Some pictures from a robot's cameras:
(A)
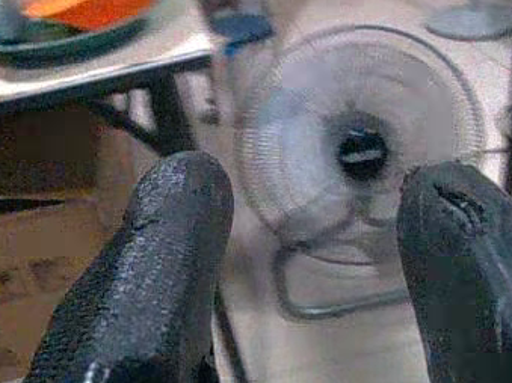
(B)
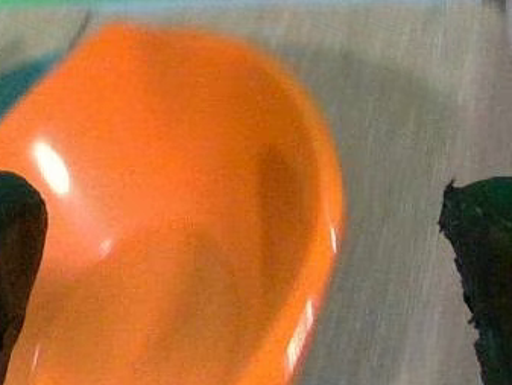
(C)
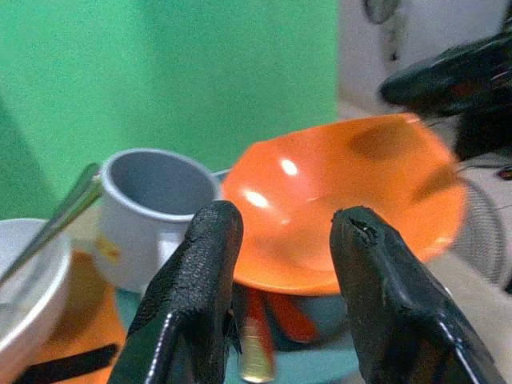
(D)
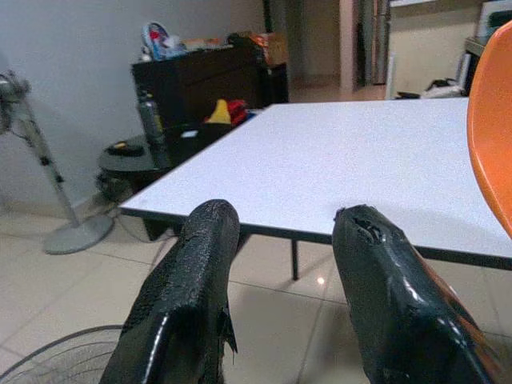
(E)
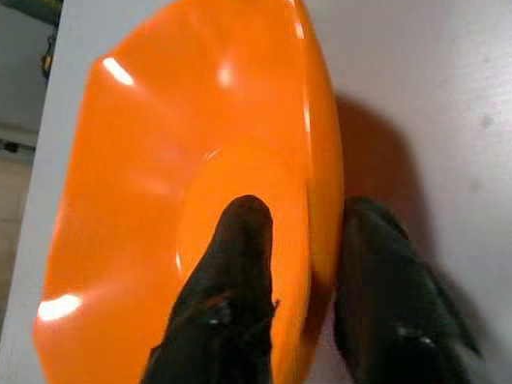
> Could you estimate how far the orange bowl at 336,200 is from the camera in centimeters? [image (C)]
approximately 30.2 centimeters
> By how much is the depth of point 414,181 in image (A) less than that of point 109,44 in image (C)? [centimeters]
21.6 centimeters
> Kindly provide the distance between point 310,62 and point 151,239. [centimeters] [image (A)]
approximately 105.4 centimeters
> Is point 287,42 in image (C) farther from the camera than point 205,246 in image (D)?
yes
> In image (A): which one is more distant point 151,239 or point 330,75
point 330,75
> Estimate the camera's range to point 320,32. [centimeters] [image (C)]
approximately 37.8 centimeters
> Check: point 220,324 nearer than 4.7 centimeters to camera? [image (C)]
no
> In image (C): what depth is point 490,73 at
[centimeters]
approximately 15.6 centimeters
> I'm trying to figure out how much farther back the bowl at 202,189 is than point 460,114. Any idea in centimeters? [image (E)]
approximately 9.6 centimeters
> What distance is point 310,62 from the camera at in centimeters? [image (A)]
approximately 109.0 centimeters
